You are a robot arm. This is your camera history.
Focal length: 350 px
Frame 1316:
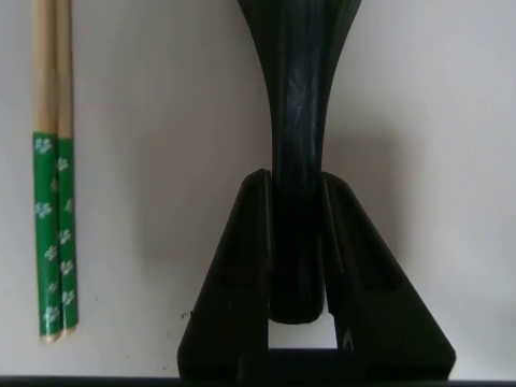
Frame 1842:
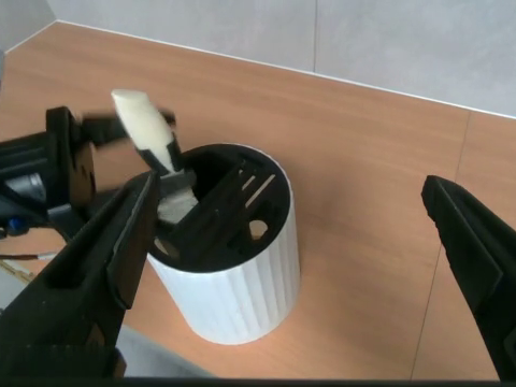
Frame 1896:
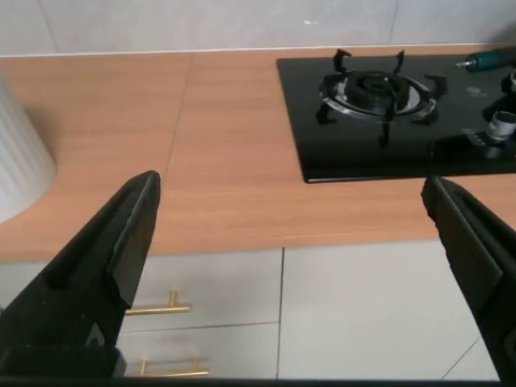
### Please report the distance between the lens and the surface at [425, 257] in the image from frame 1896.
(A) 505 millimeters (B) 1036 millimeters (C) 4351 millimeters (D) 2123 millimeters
(A) 505 millimeters

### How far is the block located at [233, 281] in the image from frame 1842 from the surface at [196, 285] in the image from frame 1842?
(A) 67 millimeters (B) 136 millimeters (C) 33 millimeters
(C) 33 millimeters

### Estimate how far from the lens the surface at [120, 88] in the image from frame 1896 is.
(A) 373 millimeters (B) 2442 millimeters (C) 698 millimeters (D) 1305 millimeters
(C) 698 millimeters

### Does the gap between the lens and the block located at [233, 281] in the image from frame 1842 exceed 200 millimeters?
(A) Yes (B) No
(A) Yes

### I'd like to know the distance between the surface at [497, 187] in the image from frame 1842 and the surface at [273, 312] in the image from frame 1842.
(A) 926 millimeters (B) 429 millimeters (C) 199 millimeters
(B) 429 millimeters

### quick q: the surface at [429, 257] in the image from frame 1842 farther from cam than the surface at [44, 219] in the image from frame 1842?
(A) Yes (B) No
(A) Yes

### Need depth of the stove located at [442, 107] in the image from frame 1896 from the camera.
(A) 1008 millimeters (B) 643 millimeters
(B) 643 millimeters

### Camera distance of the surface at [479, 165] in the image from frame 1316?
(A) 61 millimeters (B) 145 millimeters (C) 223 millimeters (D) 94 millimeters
(B) 145 millimeters

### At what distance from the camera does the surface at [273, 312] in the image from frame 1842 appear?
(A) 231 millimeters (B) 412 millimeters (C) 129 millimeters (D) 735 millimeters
(B) 412 millimeters

